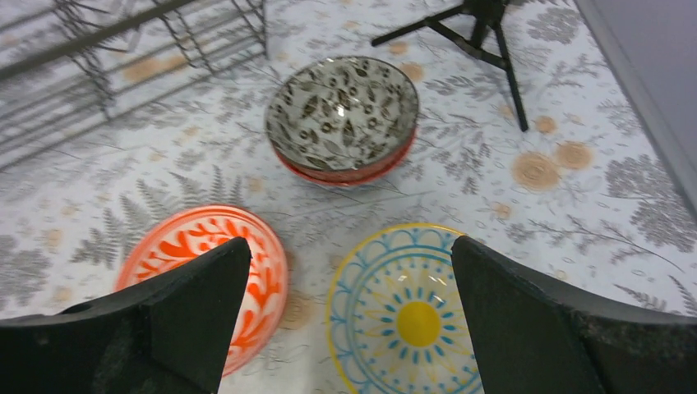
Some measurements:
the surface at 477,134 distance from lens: 0.34 m
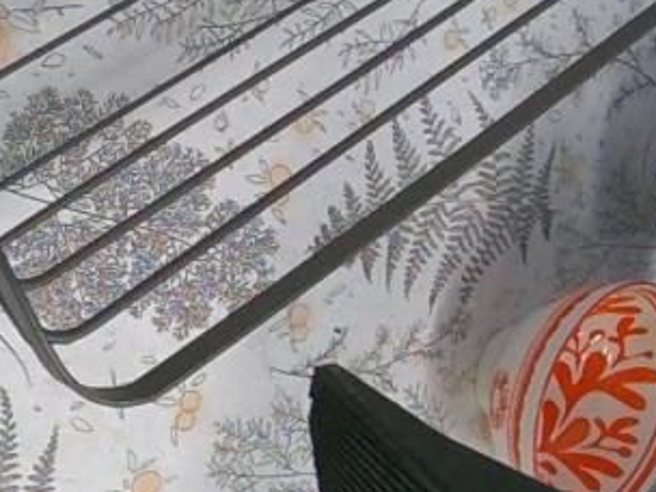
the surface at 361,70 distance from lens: 0.39 m
